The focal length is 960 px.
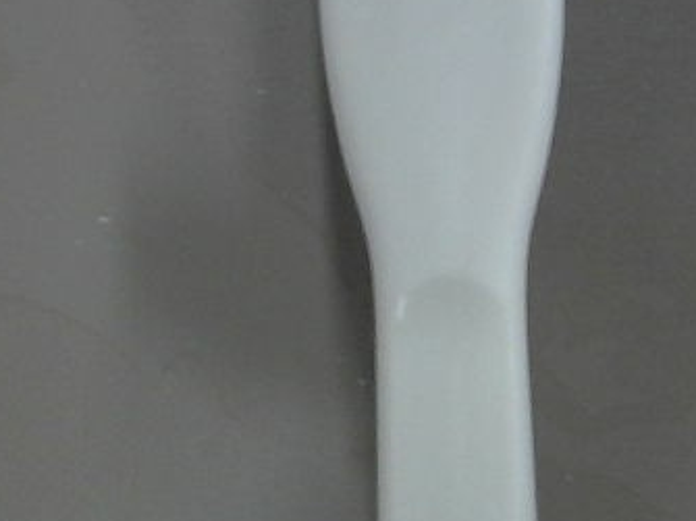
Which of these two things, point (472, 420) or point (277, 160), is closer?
point (472, 420)

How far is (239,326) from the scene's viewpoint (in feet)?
0.744

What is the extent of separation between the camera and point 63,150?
0.225 meters

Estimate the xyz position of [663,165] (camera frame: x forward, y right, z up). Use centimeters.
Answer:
(21.3, 7.1, 2.1)

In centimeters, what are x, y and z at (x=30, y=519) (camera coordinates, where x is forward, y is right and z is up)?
(23.8, -7.6, -6.2)

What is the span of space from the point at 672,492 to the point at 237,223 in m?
0.118

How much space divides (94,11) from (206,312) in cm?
7.4

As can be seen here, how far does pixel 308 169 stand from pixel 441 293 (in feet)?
0.304

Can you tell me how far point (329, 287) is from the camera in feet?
0.734

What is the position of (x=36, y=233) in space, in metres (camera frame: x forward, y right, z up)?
(0.228, -0.073, 0.006)

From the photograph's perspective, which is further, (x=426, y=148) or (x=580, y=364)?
(x=580, y=364)

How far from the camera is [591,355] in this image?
0.221m

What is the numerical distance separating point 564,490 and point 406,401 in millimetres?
107

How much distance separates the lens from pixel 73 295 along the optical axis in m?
0.229

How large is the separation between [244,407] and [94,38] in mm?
93

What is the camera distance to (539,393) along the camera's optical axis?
0.223 metres

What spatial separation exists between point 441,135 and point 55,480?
0.153 metres

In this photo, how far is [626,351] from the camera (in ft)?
0.721

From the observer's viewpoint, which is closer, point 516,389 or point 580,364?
point 516,389

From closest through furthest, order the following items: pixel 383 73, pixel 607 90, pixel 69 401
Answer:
pixel 383 73 → pixel 607 90 → pixel 69 401

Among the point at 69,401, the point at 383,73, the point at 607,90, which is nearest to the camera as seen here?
the point at 383,73

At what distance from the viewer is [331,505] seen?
0.231 m

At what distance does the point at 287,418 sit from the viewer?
229mm
